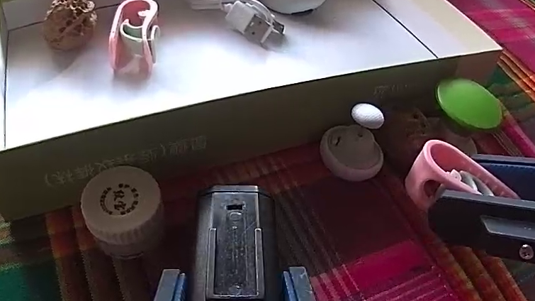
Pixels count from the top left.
Q1. Vertically in the image, from the walnut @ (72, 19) to the round white dome-shaped gadget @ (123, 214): up or down?
A1. down

Q2. Does the round white dome-shaped gadget have a width below 2 in? True or false?
A2. true

Q3. If the round white dome-shaped gadget stays put, does the walnut need a nudge closer to the camera or farther from the camera to meet it?
A3. closer

